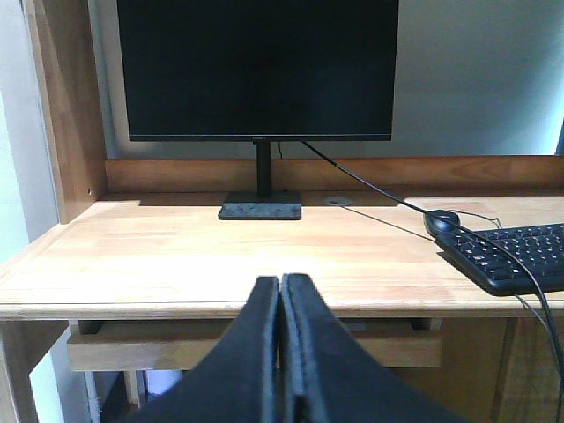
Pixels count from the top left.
> Find a keyboard and give the pixel. If it isn't there, say "not visible".
(x=537, y=250)
> is pixel (x=21, y=160) behind pixel (x=527, y=285) depth-wise
Yes
> quick check: pixel (x=179, y=332) or the mouse closer to cam? If it isn't there, say "not visible".
Pixel (x=179, y=332)
> How far away does the monitor at pixel (x=257, y=66) sit from the point where this was shot? If it isn't there, say "not visible".
884 mm
